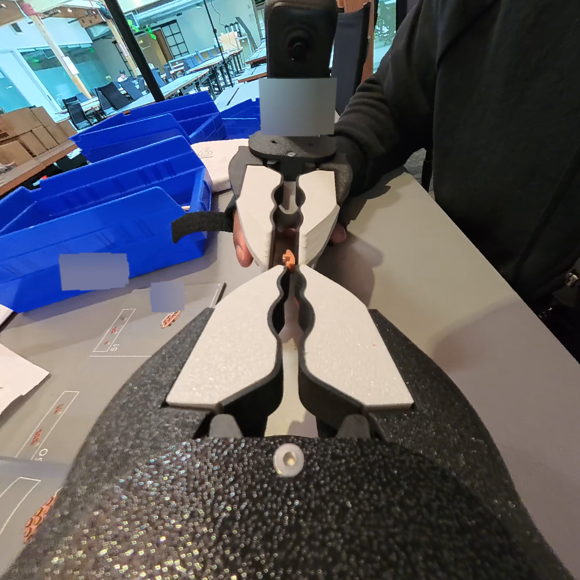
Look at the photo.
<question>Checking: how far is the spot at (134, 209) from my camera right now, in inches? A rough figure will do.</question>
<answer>11 in.</answer>
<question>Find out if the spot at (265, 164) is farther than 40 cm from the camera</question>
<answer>No.</answer>
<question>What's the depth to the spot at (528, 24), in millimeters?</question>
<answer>155 mm.</answer>
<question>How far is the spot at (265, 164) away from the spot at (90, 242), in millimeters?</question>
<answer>230 mm.</answer>
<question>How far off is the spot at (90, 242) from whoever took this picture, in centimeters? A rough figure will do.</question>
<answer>29 cm.</answer>
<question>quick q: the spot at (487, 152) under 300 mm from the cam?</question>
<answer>Yes.</answer>
